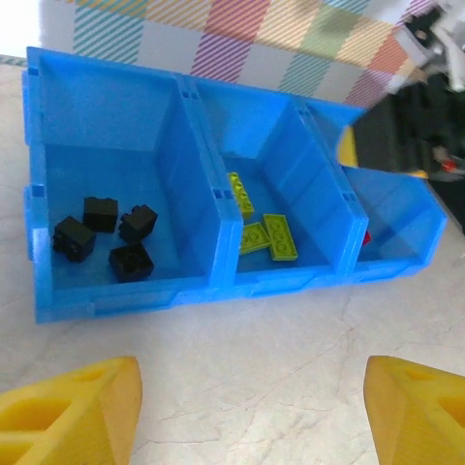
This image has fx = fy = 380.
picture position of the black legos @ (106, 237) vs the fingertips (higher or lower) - Higher.
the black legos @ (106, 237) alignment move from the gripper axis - Left: 0.148 m; down: 0.103 m.
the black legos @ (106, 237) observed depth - 0.391 m.
